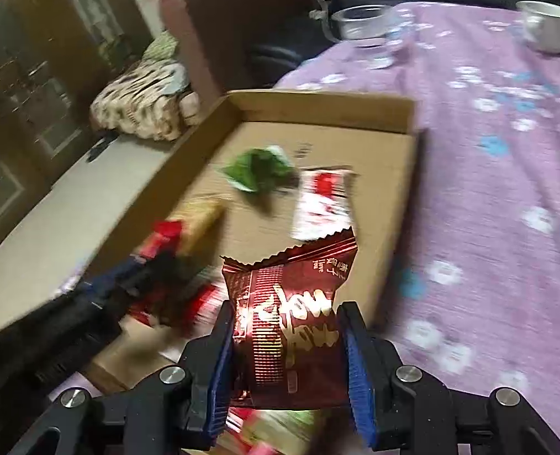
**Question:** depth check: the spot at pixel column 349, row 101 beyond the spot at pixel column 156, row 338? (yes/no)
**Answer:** yes

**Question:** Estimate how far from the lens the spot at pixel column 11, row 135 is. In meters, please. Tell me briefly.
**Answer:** That's 2.06m.

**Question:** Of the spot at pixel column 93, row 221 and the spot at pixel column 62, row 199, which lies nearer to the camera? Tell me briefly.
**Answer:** It looks like the spot at pixel column 93, row 221 is nearer.

